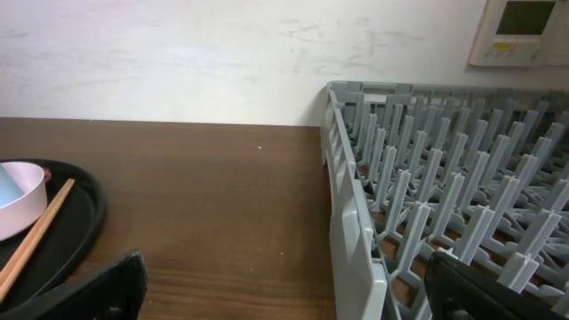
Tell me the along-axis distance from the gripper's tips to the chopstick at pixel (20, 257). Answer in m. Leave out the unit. 0.145
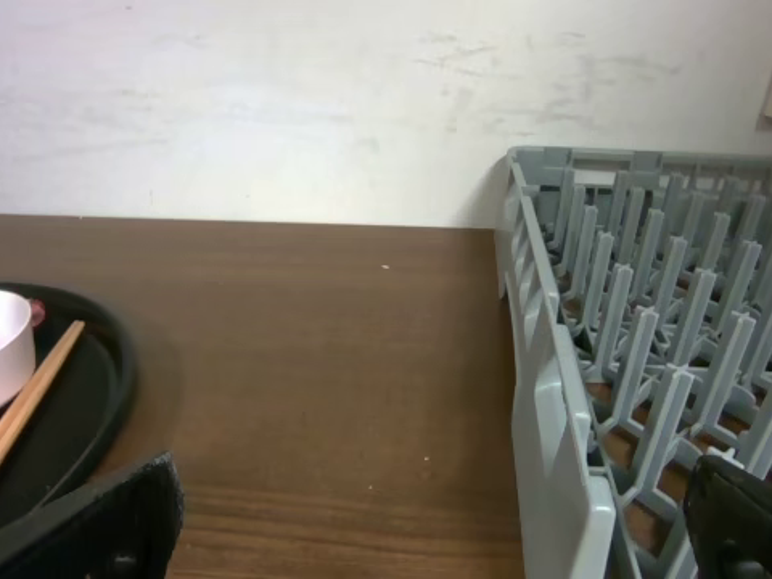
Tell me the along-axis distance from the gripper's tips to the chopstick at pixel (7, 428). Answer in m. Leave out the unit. 0.179
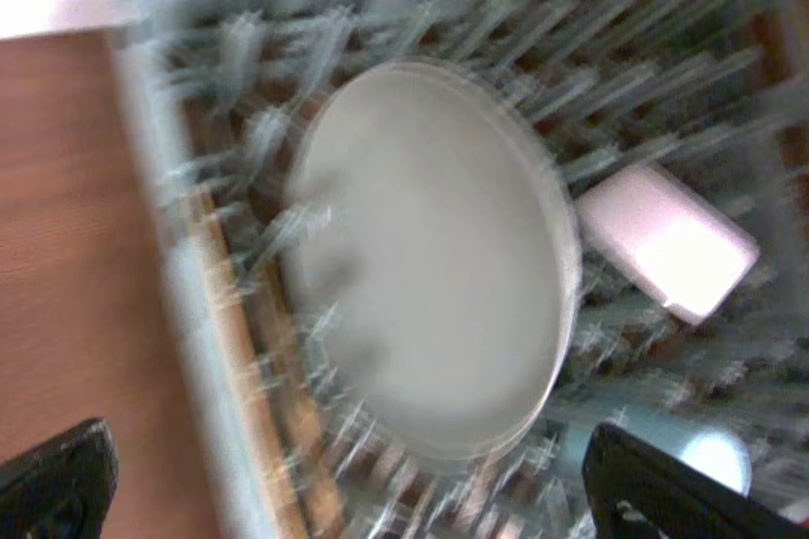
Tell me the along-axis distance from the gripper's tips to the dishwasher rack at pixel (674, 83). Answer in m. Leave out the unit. 0.347
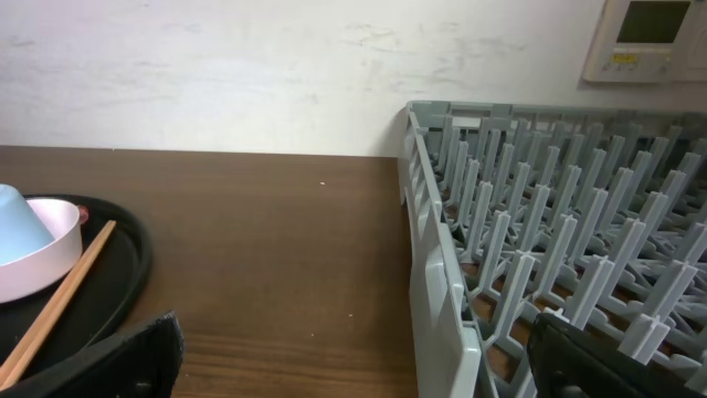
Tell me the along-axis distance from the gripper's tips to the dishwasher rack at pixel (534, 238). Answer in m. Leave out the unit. 0.243
